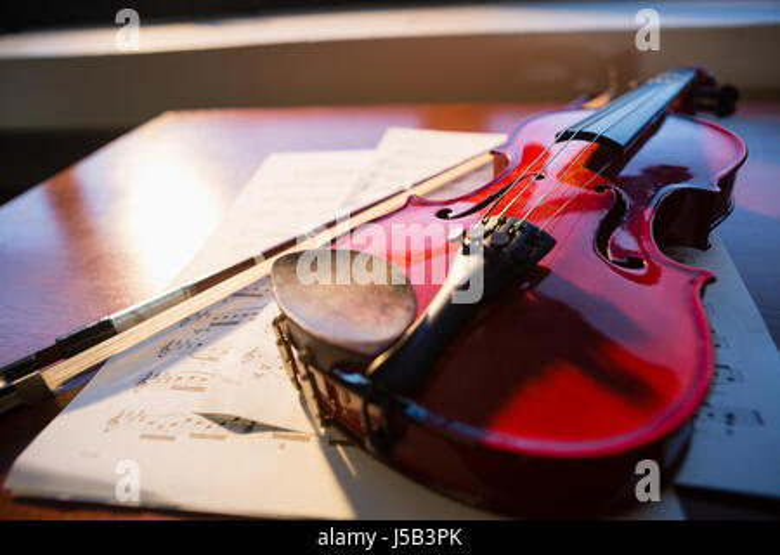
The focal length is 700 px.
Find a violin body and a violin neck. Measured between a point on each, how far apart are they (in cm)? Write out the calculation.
Violin body: at (557, 325), depth ≈ 34.8 cm
Violin neck: at (631, 113), depth ≈ 56.9 cm
Difference across the image ≈ 19.4 cm
Depth difference = 56.9 - 34.8 = 22.1 cm
Total distance = √(difference across the image² + depth difference²) = √(19.4² + 22.1²) = 29.4 cm
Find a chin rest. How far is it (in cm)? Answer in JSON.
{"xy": [342, 306], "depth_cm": 35.0}
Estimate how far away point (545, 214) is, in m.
0.441
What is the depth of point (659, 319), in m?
0.355
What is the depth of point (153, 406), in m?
0.423
